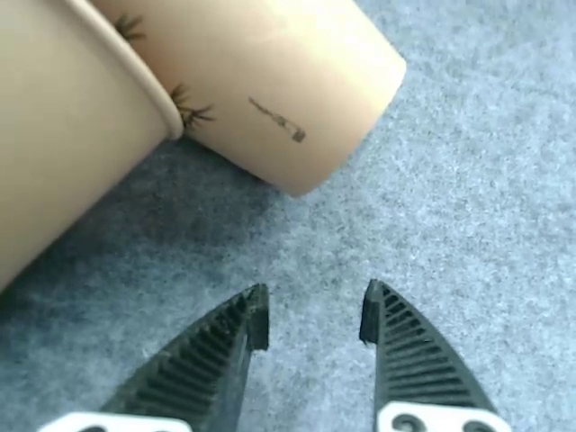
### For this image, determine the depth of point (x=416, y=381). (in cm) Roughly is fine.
9 centimetres.

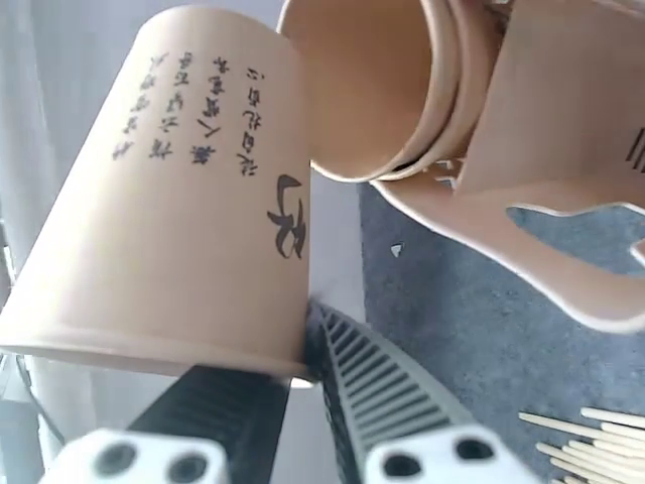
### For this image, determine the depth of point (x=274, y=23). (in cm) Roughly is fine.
35 centimetres.

